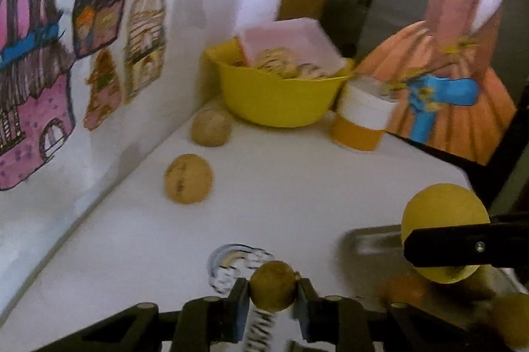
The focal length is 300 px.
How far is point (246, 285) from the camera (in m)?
0.137
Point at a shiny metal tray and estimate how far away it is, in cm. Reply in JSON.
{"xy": [367, 242], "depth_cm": 26.9}
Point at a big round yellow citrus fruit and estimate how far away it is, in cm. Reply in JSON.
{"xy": [443, 212], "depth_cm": 13.9}
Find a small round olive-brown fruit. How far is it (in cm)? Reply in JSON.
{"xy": [272, 290], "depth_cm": 13.7}
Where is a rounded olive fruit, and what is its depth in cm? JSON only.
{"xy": [519, 320], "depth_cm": 18.1}
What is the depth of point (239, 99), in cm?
38.4
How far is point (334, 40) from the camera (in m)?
0.651
